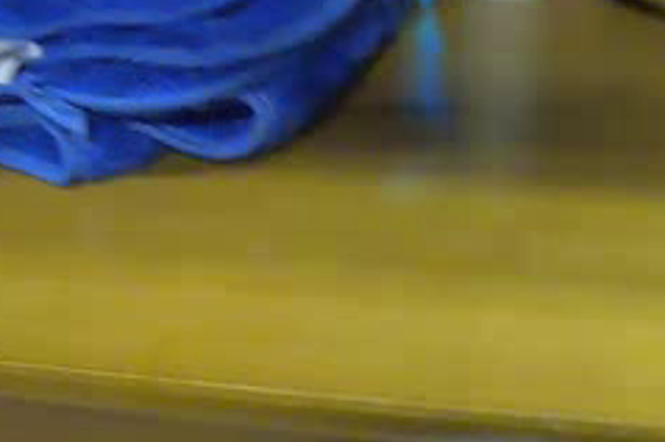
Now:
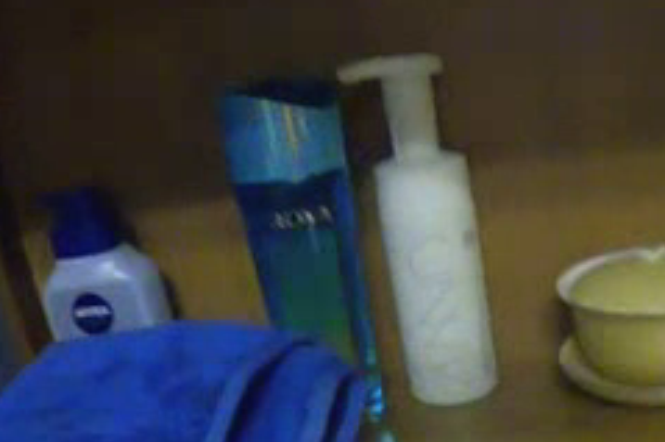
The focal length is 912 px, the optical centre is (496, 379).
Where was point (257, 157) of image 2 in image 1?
out of view
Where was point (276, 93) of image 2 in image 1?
out of view
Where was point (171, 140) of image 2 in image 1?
out of view
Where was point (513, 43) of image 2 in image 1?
out of view
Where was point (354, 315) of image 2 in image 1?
out of view
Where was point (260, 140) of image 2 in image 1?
out of view
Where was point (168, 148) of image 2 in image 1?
out of view
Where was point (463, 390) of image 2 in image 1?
out of view
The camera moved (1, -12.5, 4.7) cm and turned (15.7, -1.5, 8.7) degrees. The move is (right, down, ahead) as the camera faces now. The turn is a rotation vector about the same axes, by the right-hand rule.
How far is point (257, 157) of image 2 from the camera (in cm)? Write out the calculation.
Match in image 1: out of view, so can't triangulate
Depth ≈ 38.4 cm
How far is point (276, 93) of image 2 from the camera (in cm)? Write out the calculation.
Match in image 1: out of view, so can't triangulate
Depth ≈ 38.0 cm
